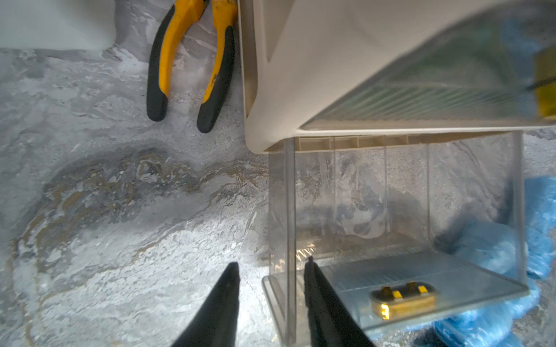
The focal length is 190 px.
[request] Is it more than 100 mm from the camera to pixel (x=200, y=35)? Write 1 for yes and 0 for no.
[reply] 1
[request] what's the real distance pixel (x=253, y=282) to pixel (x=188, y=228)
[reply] About 6.8 cm.
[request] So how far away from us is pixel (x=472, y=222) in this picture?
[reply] Roughly 22.9 cm.
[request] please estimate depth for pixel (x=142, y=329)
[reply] Estimated at 14.0 cm.
